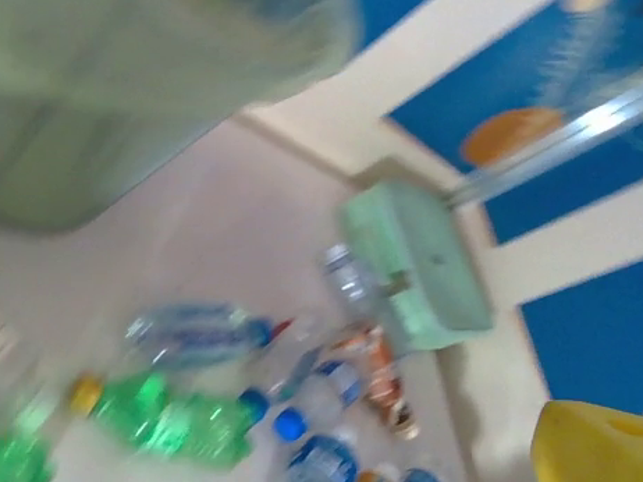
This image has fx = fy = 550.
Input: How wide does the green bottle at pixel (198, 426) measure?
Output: ~4.9 cm
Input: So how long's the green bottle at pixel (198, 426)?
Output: ~15.9 cm
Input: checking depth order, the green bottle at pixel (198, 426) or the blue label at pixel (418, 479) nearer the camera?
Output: the green bottle
